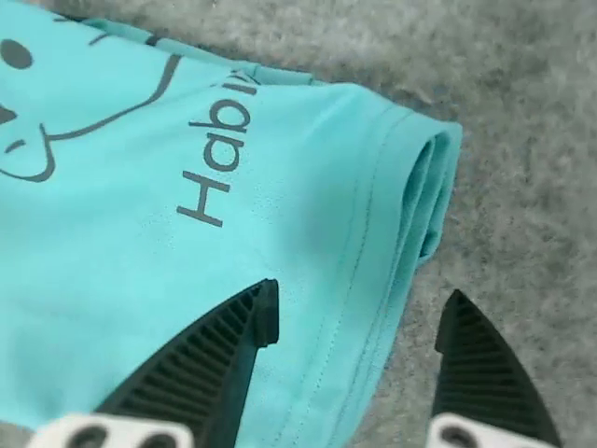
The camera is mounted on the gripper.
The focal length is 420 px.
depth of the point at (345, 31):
16 cm
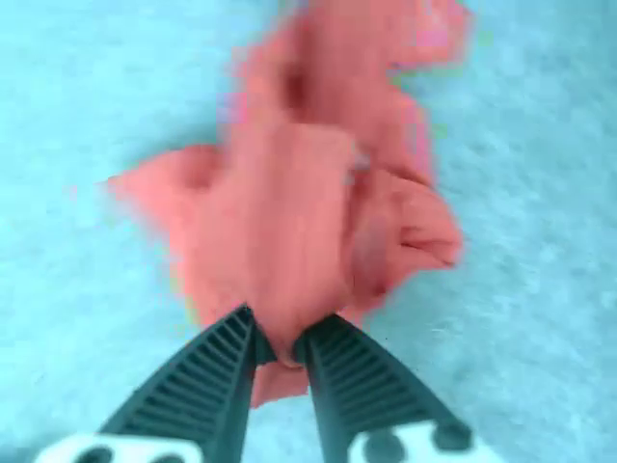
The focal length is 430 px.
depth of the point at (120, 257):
27 cm
